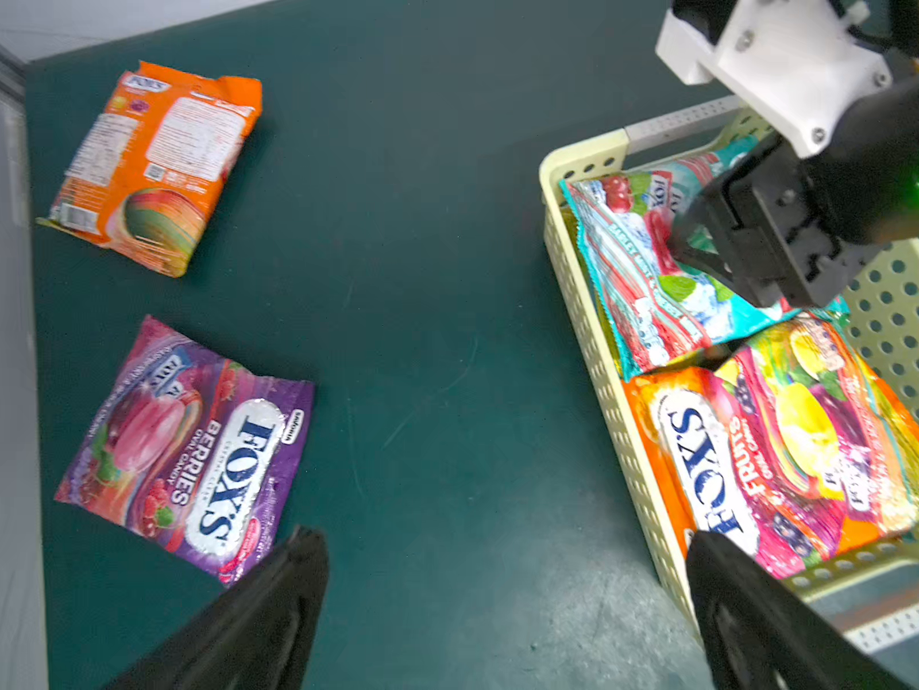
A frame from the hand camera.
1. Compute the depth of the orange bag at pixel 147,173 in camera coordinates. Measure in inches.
12.4in
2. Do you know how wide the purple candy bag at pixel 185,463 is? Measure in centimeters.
14.0cm
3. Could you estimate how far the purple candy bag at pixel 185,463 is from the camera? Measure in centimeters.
25.6cm
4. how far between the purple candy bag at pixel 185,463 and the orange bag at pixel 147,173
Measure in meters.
0.226m
